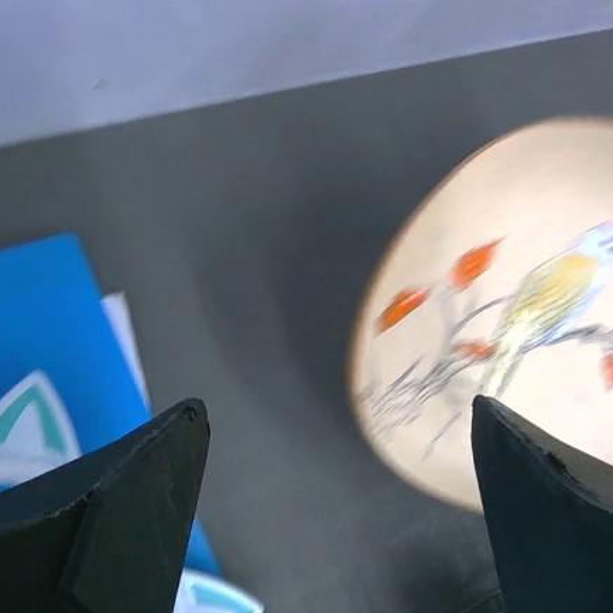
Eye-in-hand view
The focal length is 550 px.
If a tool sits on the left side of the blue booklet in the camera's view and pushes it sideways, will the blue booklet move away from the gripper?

no

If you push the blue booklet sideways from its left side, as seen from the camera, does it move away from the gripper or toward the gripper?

toward the gripper

